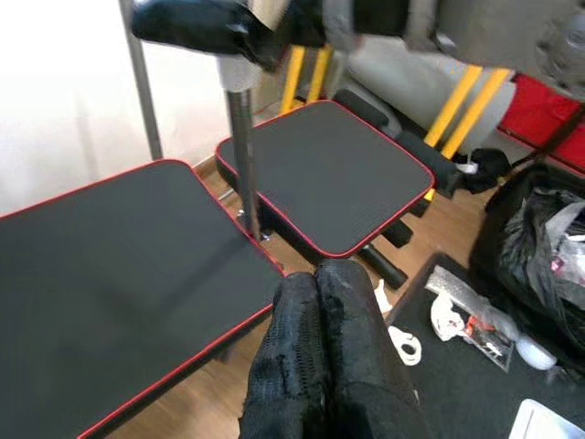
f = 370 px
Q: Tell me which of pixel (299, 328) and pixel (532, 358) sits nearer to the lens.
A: pixel (299, 328)
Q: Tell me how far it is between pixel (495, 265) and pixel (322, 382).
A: approx. 0.976m
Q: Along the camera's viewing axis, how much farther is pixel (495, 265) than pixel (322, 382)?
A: approx. 0.842m
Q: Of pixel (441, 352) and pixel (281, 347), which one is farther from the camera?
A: pixel (441, 352)
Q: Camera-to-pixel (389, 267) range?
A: approx. 0.961m
